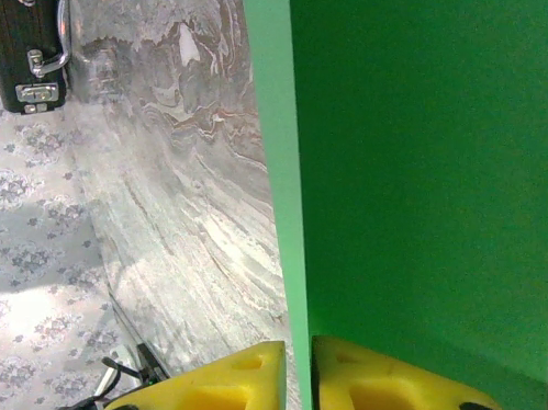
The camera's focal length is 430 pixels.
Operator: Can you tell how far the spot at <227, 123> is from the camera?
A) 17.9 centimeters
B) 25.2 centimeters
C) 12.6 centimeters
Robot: A) 17.9 centimeters
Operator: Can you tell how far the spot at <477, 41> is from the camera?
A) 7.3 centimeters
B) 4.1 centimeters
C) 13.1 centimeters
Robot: A) 7.3 centimeters
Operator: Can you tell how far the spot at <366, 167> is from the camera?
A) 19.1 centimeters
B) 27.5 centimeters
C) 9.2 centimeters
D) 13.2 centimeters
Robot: C) 9.2 centimeters
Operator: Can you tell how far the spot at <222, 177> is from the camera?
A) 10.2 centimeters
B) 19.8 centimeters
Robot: B) 19.8 centimeters
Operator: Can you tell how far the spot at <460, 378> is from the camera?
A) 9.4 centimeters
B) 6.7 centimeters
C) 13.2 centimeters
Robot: A) 9.4 centimeters
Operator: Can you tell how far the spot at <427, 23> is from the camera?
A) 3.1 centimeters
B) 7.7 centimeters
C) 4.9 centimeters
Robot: B) 7.7 centimeters
